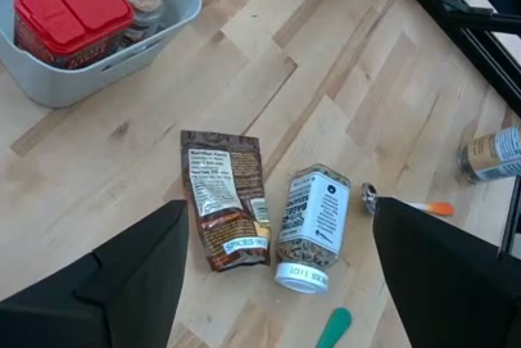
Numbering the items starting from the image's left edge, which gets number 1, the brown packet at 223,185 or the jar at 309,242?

the brown packet

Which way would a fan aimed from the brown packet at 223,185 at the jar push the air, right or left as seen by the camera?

right

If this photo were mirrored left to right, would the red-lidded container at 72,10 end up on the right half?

yes

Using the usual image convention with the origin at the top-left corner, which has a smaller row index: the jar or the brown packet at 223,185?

the brown packet

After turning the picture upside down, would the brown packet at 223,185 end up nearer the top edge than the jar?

no

